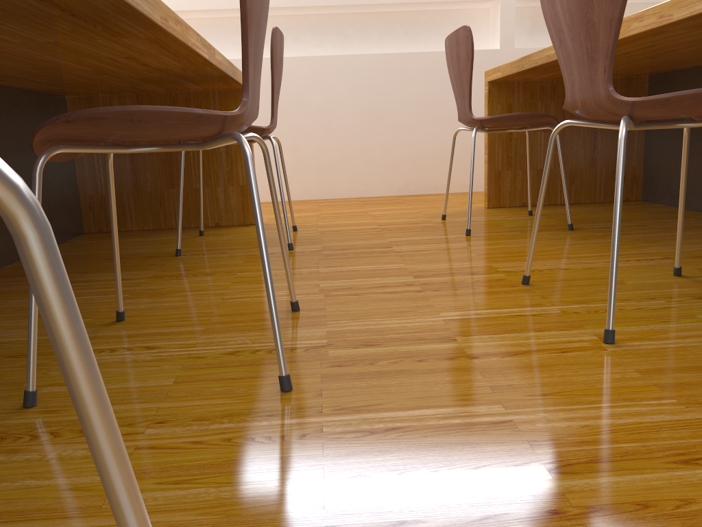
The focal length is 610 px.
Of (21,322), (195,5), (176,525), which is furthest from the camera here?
(195,5)

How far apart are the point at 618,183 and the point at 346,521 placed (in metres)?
0.71

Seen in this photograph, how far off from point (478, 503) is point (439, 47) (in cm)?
339

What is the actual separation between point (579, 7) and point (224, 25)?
285 cm

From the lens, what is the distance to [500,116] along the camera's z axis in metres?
2.03

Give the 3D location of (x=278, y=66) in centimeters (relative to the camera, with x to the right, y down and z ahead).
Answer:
(-23, -63, 194)

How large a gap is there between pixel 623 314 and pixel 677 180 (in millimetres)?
1670

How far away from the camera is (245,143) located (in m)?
0.86

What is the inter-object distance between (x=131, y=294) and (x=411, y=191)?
231 centimetres

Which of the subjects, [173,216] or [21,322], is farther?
[173,216]

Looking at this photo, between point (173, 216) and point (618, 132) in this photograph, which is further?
point (618, 132)

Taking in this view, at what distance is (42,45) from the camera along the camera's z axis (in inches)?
48.3

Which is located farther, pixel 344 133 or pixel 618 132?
pixel 344 133

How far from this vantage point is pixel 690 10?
4.01ft

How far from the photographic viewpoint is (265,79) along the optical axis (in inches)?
133

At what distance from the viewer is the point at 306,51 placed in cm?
356

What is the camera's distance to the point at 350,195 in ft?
11.6

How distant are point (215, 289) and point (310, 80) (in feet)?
7.18

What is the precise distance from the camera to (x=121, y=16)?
979 millimetres

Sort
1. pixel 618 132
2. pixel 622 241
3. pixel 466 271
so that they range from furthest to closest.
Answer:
1. pixel 618 132
2. pixel 622 241
3. pixel 466 271

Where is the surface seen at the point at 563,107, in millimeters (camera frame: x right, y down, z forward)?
(435, -319, 1243)

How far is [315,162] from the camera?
11.4 ft

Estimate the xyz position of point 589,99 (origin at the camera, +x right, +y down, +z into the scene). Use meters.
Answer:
(0.44, -0.30, 1.11)
